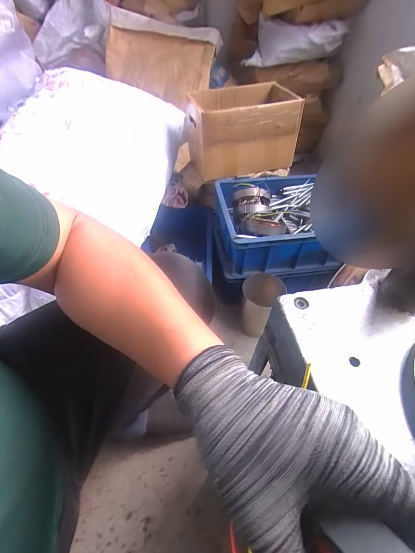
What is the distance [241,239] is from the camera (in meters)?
0.75

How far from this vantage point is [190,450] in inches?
26.91

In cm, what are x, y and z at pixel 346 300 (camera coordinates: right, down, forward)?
(20.5, 3.5, 43.0)

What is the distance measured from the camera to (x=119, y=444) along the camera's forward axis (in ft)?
2.26

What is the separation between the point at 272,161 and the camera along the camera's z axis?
3.128 ft

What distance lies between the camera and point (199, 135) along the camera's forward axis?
831 millimetres

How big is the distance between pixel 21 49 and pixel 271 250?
1545 mm

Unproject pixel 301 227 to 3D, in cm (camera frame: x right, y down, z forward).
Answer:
(29.3, -15.2, 90.3)

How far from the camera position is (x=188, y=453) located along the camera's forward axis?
680mm

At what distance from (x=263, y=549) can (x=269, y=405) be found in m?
0.07

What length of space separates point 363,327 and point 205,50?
1.44m

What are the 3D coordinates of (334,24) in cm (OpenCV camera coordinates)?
(53.3, -106.3, 122.4)

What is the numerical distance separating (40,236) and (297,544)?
28.5 cm

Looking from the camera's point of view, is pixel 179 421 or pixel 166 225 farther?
pixel 166 225

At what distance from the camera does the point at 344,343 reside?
38.8 cm

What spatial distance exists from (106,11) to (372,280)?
165.2 centimetres

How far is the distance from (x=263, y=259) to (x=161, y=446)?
1.780ft

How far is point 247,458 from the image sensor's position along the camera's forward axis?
162mm

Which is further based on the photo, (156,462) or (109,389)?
(156,462)

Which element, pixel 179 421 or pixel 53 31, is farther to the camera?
pixel 53 31

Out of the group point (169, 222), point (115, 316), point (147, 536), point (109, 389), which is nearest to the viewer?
point (115, 316)

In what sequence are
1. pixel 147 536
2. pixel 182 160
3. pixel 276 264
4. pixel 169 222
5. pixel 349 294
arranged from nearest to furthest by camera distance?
1. pixel 349 294
2. pixel 147 536
3. pixel 276 264
4. pixel 169 222
5. pixel 182 160

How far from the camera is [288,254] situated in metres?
0.83
